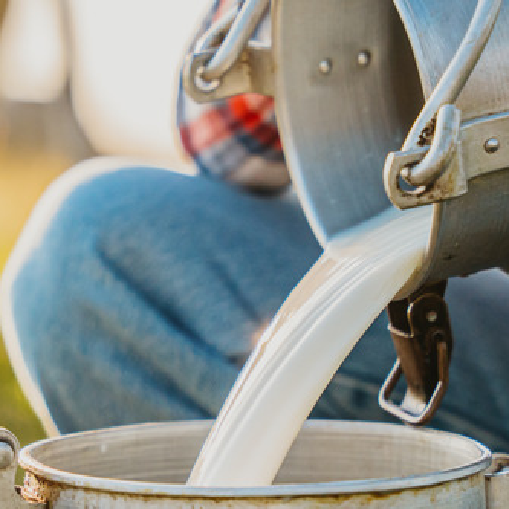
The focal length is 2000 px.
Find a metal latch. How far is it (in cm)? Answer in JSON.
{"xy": [419, 353], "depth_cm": 83.8}
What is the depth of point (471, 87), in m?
0.74
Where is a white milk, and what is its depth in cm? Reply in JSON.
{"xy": [311, 346], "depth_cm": 78.9}
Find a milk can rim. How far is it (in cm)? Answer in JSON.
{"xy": [254, 492], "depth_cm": 70.6}
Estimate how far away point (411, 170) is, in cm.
72.3
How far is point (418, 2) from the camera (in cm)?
75.3
